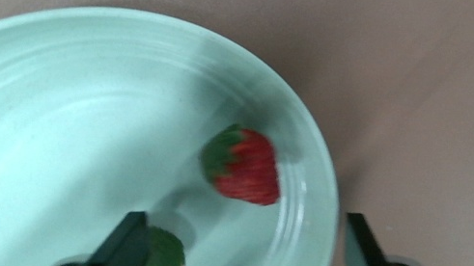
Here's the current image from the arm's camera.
Would the NumPy slice img[:, img.shape[1] // 2:] include the part of the pale mint-green plate at (90, 107)?
[A] no [B] yes
A
If the image were cropped to keep only x >= width / 2, would the part of the pale mint-green plate at (90, 107) be cut out?
[A] yes [B] no
A
